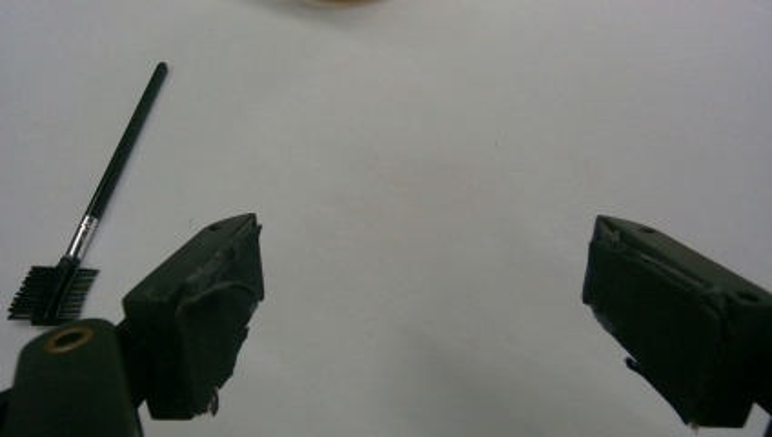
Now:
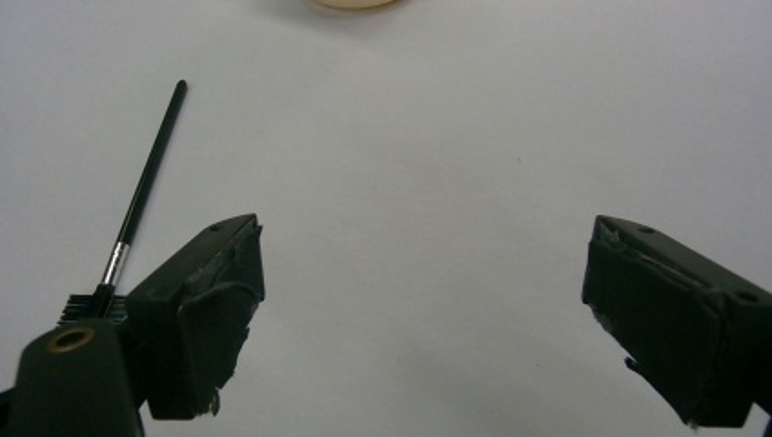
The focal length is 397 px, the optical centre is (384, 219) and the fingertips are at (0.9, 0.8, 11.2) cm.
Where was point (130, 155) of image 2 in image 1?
[103, 133]
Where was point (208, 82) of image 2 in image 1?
[189, 65]
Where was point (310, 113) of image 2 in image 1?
[291, 98]
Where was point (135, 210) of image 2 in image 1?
[106, 185]
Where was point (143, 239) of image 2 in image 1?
[114, 214]
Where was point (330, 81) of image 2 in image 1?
[312, 67]
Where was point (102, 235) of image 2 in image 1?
[69, 208]
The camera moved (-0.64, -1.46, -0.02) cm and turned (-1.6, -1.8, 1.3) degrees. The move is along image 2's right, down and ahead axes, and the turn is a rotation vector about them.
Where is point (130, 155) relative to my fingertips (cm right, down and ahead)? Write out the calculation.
Match in image 1: (103, 133)
Lens distortion: small
With the camera's turn undone = (103, 133) rotated by (1.6, 1.8, -1.3) degrees = (118, 129)
Disparity in y = 129 - 155 = -26 px
Pixels from centre = 129 - 219 = -90 px
Depth = (focal length * move down - pixels from centre * move ahead) / disparity = (397 * (-1.46) - (-90) * (-0.02)) / (-26) = (-579.62 - 1.8) / (-26) = -581.42 / (-26) = 22.4 cm
Right of the camera: about -14.5 cm
Down from the camera: about -3.6 cm
From the fingertips = (right, down, depth) - fingertips = (-14.5, -3.6, 22.4) - (0.9, 0.8, 11.2) = (-15.4, -4.4, 11.2) cm
Between the fingers? no
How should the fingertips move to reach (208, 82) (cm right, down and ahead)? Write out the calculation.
Match in image 1: (189, 65)
Lens distortion: small
With the camera's turn undone = (189, 65) rotated by (1.6, 1.8, -1.3) degrees = (199, 59)
Disparity in y = 59 - 82 = -23 px
Pixels from centre = 59 - 219 = -160 px
Depth = (focal length * move down - pixels from centre * move ahead) / disparity = (397 * (-1.46) - (-160) * (-0.02)) / (-23) = (-579.62 - 3.2) / (-23) = -582.82 / (-23) = 25.3 cm
Right of the camera = (x - centre x) * depth / focal length = (208 - 384) * 25.3 / 397 = -11.2 cm
Down from the camera = (y - centre y) * depth / focal length = (82 - 219) * 25.3 / 397 = -8.7 cm
From the fingertips = (right, down, depth) - fingertips = (-11.2, -8.7, 25.3) - (0.9, 0.8, 11.2) = (-12.1, -9.5, 14.1) cm
Between the fingers? no
